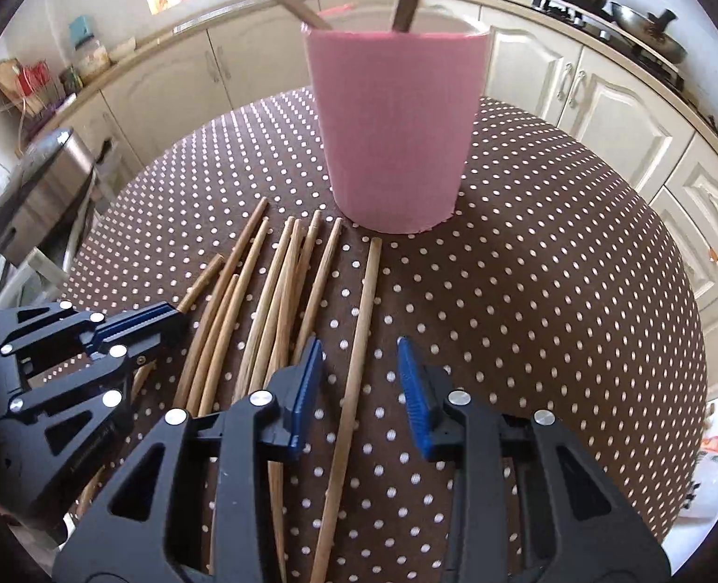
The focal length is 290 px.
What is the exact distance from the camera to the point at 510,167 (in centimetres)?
18.5

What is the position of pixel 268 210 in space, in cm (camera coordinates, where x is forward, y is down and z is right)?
(17.9, -5.3, -6.0)

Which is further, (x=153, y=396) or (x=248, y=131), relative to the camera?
(x=248, y=131)

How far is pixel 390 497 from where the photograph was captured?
10.4cm

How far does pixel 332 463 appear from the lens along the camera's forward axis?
11.3cm

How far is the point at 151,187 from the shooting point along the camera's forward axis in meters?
0.207

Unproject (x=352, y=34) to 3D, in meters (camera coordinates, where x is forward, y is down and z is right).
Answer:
(0.063, -0.080, -0.002)

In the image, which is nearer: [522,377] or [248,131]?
[522,377]

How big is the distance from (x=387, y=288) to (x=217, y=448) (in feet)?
0.359

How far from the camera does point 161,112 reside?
0.706m

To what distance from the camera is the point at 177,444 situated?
0.057m

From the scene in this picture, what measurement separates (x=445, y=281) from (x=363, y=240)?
0.051m

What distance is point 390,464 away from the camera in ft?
0.365

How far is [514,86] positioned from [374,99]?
3.475 feet

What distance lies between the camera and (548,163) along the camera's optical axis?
0.187 meters

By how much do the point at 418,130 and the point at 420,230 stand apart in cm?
7.1

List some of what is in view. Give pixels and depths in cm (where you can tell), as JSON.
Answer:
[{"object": "pink cup", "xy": [391, 123], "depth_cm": 9.5}, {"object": "steel bin", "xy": [40, 185]}]
